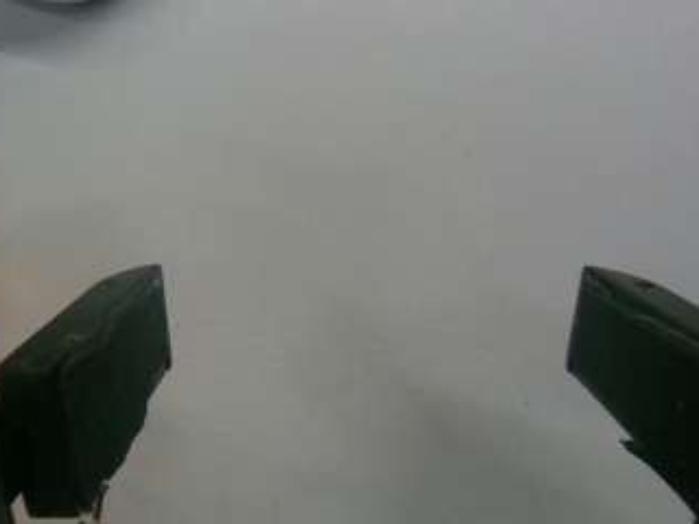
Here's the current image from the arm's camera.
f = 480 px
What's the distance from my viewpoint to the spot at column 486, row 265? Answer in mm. 165
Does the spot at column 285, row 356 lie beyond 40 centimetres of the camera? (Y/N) N
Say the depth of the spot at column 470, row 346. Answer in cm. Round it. 15
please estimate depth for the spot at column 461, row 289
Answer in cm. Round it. 16
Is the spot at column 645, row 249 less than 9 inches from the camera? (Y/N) Y
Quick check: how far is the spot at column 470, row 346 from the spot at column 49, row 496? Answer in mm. 118
